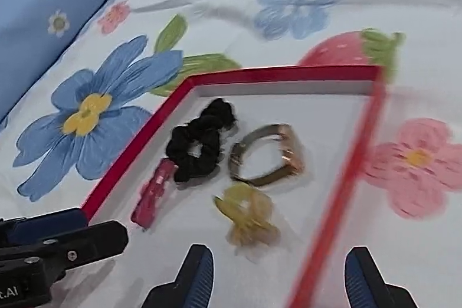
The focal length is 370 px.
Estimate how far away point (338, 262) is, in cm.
20.0
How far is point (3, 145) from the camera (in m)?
0.464
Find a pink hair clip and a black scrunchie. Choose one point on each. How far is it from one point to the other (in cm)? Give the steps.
Pink hair clip: pixel (150, 199), depth ≈ 27.4 cm
Black scrunchie: pixel (200, 143), depth ≈ 29.8 cm
Difference across the image ≈ 5.8 cm
Depth difference = 29.8 − 27.4 = 2.4 cm
Straight-line distance = √(difference across the image² + depth difference²) = √(5.8² + 2.4²) = 6.3 cm
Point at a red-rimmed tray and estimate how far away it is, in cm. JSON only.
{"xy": [345, 181], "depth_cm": 21.4}
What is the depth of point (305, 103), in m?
0.305
